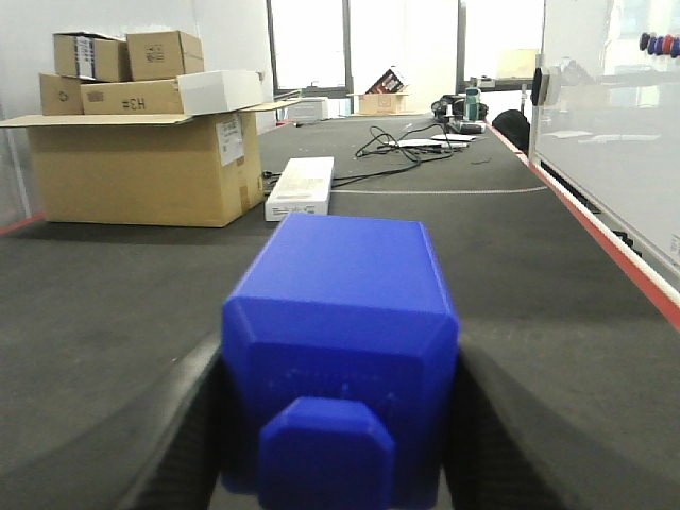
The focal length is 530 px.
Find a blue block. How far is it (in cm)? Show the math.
Position in the image: (341, 312)
Endpoints: (224, 347), (452, 368)
Apparent span = √((452 − 224)² + (368 − 347)²) = 229 px
True span ≈ 4.3 cm
Depth = focal length × true span / apparent span = 530 × 4.3 / 229 = 10.0 cm
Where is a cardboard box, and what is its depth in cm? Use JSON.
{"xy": [162, 55], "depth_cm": 112.6}
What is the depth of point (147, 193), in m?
1.17
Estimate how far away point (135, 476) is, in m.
0.07
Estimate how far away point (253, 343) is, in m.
0.09
